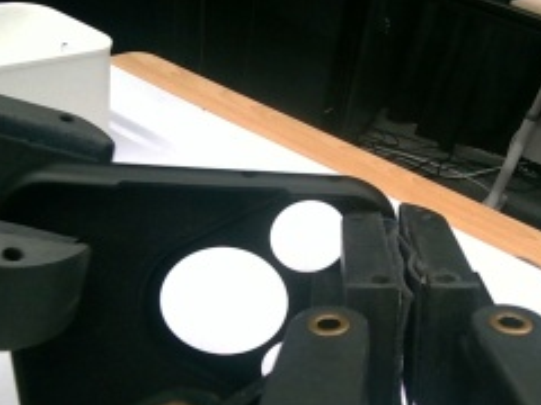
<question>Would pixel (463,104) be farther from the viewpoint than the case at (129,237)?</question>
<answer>yes</answer>
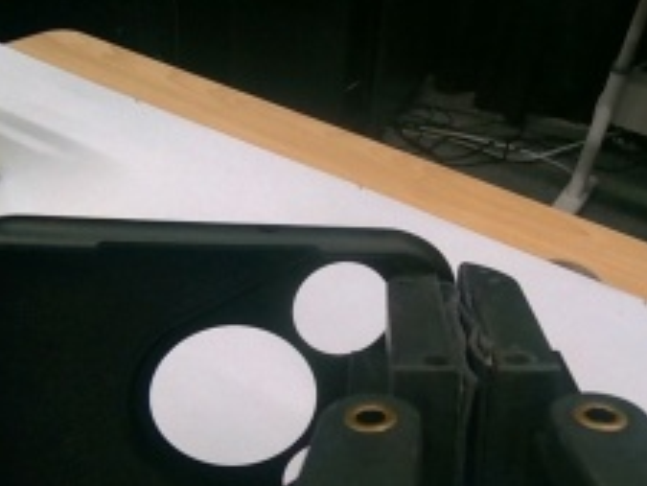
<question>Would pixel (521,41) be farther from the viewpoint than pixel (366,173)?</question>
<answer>yes</answer>
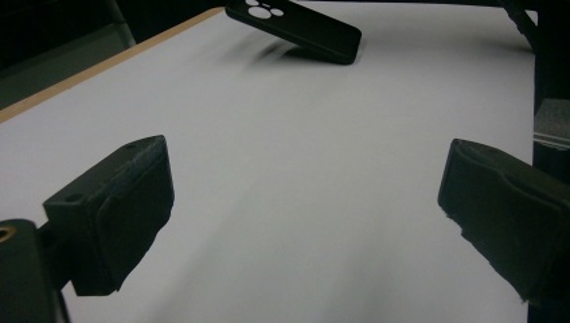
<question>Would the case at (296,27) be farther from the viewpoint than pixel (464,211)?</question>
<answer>yes</answer>
